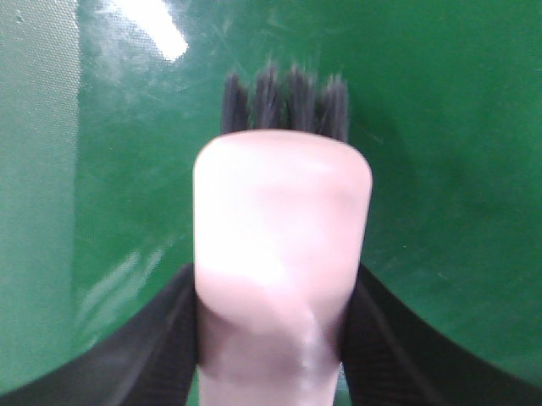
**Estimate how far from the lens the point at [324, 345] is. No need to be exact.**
approximately 8 cm

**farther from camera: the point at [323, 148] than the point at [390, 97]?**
no

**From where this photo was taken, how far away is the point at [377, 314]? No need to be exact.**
approximately 9 cm

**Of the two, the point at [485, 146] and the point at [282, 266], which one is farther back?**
the point at [485, 146]

